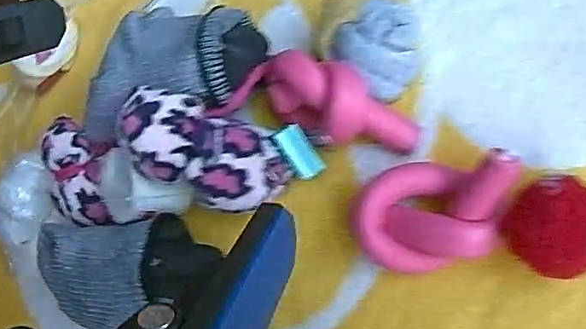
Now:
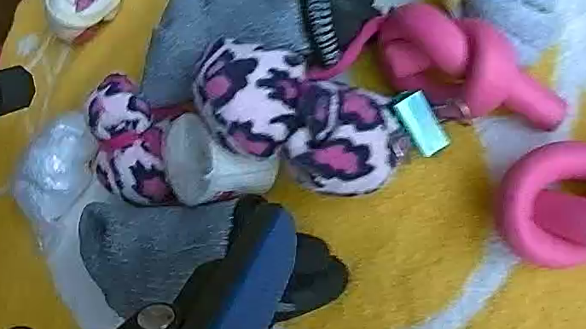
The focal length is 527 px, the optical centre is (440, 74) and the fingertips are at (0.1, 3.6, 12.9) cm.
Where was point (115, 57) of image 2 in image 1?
[65, 102]
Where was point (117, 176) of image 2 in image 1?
[66, 201]
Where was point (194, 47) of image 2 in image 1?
[120, 93]
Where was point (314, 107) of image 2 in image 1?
[202, 140]
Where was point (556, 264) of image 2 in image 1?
[412, 271]
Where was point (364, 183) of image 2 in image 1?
[246, 201]
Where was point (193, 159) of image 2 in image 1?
[120, 185]
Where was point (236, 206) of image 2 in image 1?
[154, 222]
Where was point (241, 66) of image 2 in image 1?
[148, 107]
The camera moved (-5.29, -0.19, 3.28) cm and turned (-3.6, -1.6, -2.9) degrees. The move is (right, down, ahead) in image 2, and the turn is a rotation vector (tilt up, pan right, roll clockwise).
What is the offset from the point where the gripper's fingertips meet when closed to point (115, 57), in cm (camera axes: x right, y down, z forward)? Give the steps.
Match in image 1: (65, 102)
Lens distortion: too large to triangulate
Depth ≈ 28.2 cm
Right of the camera ≈ -20.2 cm
Down from the camera ≈ -1.1 cm
Offset = (right, down, depth) − fingertips = (-20.2, -1.1, 28.2) − (0.1, 3.6, 12.9) = (-20.3, -4.7, 15.3) cm
If I closed now, would that point be between the fingertips? no
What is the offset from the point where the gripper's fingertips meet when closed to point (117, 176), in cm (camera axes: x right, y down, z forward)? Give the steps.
Match in image 1: (66, 201)
Lens distortion: too large to triangulate
Depth ≈ 20.2 cm
Right of the camera ≈ -14.6 cm
Down from the camera ≈ 4.6 cm
Offset = (right, down, depth) − fingertips = (-14.6, 4.6, 20.2) − (0.1, 3.6, 12.9) = (-14.7, 1.0, 7.3) cm
If I closed now, would that point be between the fingertips? no
